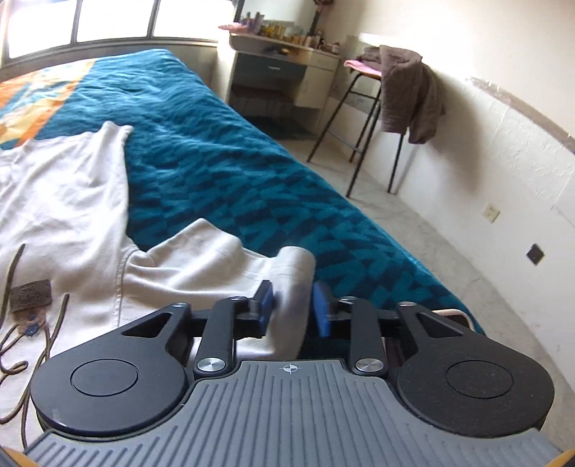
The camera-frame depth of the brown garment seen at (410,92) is 1.2 m.
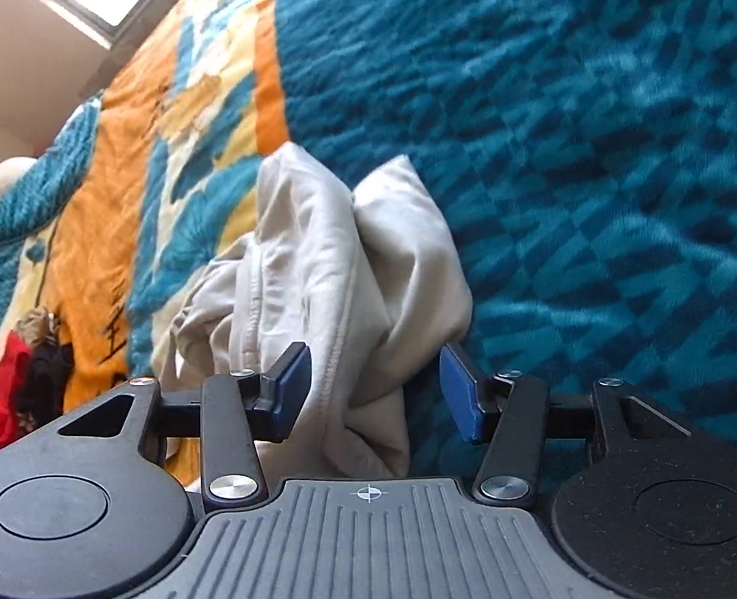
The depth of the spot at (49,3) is 1.5 m.
